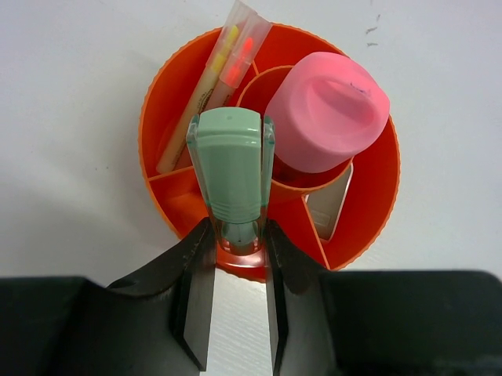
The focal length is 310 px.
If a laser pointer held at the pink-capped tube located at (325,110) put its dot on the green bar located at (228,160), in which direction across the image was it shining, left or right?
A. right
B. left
B
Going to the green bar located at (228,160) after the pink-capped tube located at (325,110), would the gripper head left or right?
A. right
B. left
B
